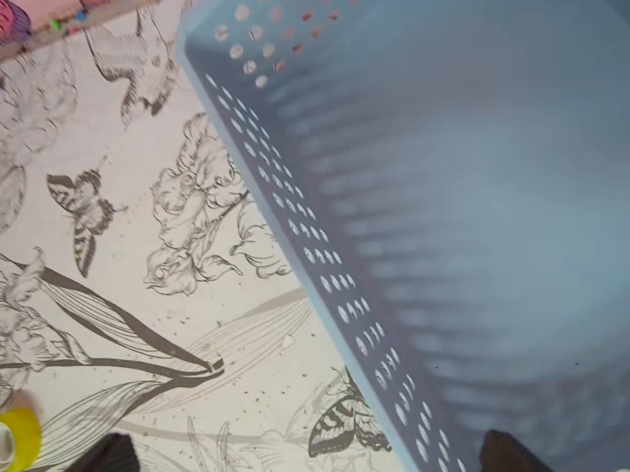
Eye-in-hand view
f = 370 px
### Getting the blue basket at (x=544, y=173) to the small yellow tape roll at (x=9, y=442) means moving it which way on screen, right or left?
left

### With a forward move of 10 cm, do the fingertips end up short of where they'd be level with the small yellow tape roll?
yes

### If the small yellow tape roll were pushed to the blue basket at (x=544, y=173), would it move closer to the viewer or farther from the viewer?
closer

### vertically in the picture, does the small yellow tape roll go down or up to reach the blue basket at (x=544, y=173)?
up

